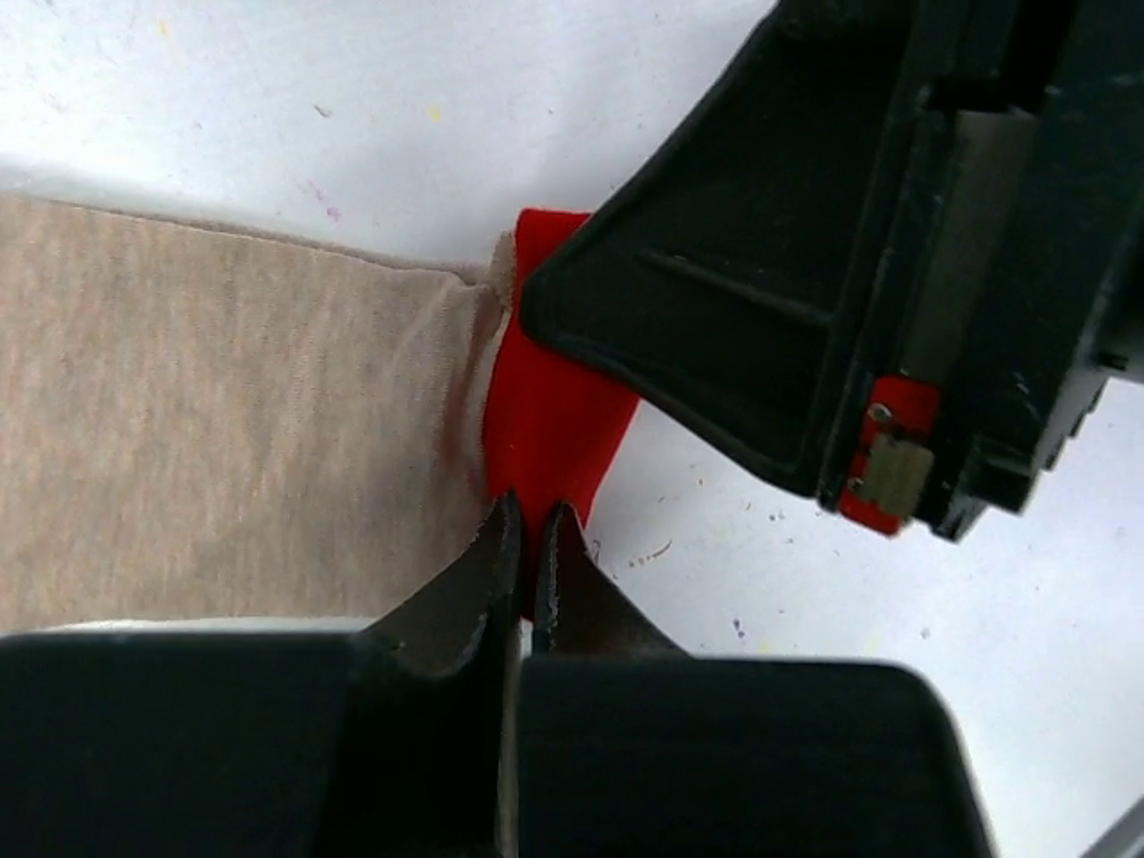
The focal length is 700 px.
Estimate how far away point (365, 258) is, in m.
0.155
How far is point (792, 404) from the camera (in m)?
0.106
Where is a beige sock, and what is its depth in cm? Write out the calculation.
Location: (240, 419)
Endpoints: (255, 236), (255, 614)
Apparent span = 614 - 236 = 378 px
True span ≈ 8.1 cm
Distance = focal length * true span / apparent span = 700 * 8.1 / 378 = 15.0 cm
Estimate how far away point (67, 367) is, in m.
0.137
